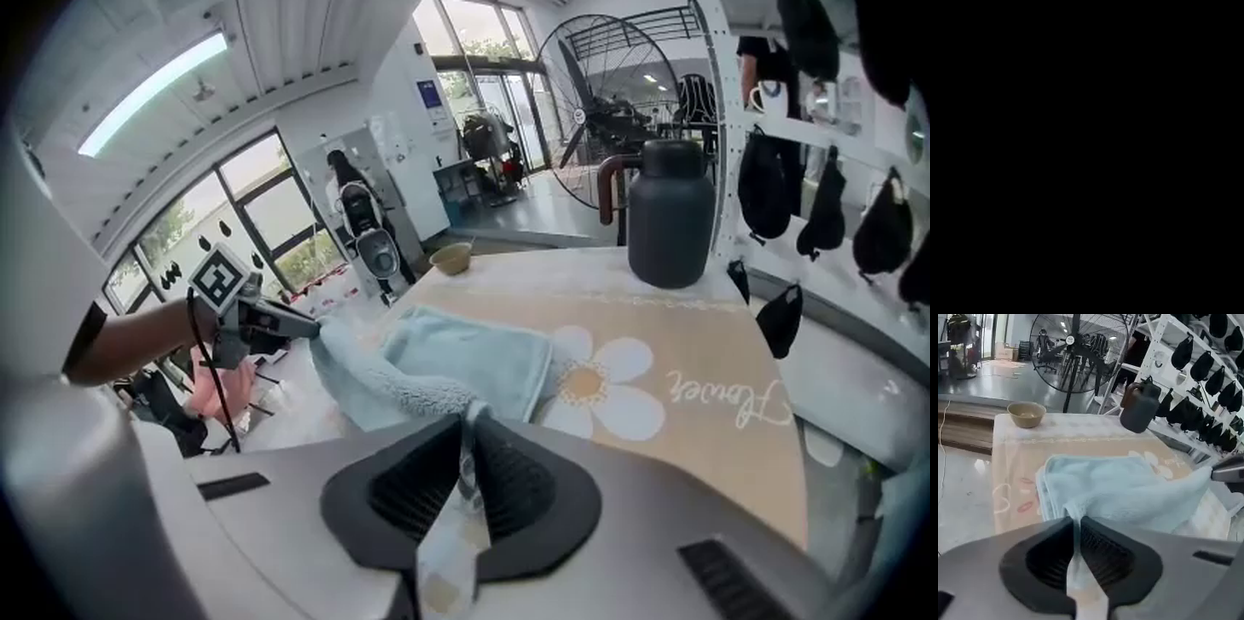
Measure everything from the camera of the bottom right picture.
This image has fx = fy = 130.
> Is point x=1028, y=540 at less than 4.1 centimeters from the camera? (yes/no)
no
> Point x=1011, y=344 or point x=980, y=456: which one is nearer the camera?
point x=980, y=456
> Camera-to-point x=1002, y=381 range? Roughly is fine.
~169 centimeters
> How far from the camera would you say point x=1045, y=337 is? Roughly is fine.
~222 centimeters
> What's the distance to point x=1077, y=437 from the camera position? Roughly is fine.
~40 centimeters
